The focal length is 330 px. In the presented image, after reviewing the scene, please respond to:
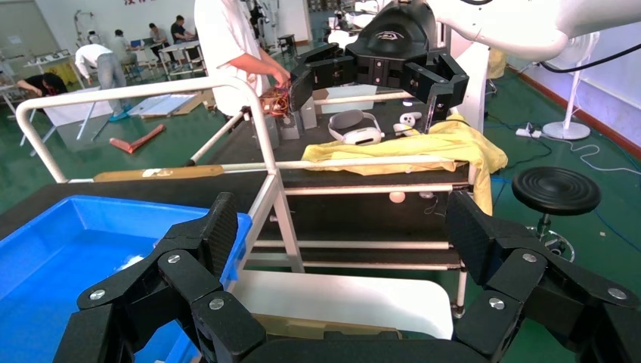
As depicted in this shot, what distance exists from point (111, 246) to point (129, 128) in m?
4.62

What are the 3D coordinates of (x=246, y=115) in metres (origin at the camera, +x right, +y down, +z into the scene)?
(-0.420, -0.397, 1.856)

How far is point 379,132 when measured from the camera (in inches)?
52.80

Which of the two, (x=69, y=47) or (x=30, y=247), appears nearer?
(x=30, y=247)

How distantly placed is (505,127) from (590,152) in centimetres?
72.5

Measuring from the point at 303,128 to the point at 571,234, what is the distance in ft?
5.52

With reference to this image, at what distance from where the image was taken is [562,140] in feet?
9.49

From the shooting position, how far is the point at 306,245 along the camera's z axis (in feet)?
4.92

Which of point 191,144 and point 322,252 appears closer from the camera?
point 322,252

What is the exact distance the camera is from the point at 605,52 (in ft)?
9.04

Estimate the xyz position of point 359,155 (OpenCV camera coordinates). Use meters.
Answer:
(0.140, -0.110, 1.204)

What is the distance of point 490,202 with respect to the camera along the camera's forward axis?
1.09 m

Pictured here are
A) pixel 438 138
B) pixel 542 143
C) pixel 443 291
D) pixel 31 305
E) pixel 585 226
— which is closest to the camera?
pixel 31 305

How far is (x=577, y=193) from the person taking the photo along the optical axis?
141.8 centimetres

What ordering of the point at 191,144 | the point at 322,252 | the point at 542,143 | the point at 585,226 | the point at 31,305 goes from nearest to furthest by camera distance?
the point at 31,305, the point at 322,252, the point at 585,226, the point at 542,143, the point at 191,144

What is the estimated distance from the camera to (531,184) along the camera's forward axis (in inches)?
58.71

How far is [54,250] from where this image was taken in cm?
56.0

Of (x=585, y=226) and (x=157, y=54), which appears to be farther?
(x=157, y=54)

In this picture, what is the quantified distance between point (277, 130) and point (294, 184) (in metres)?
0.36

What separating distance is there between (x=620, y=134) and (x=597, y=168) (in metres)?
0.52

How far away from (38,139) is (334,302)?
2.914 feet

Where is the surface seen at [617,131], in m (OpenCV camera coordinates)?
(2.477, -0.456, 2.729)

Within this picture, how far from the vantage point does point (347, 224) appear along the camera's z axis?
158.4cm
